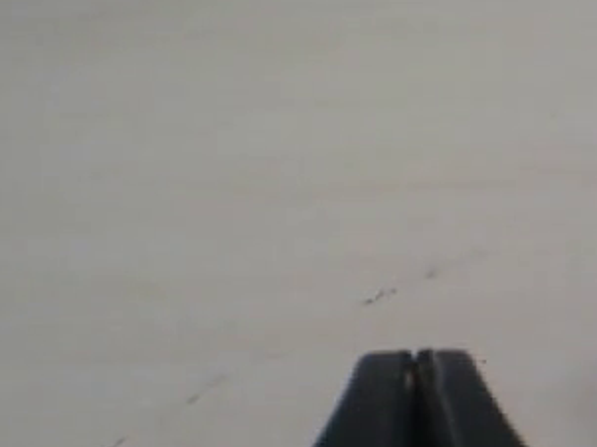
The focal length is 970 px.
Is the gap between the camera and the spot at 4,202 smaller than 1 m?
yes
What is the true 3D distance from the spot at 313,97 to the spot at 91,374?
0.197 m
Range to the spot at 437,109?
0.483 m
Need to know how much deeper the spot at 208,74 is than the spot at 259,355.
0.166 m
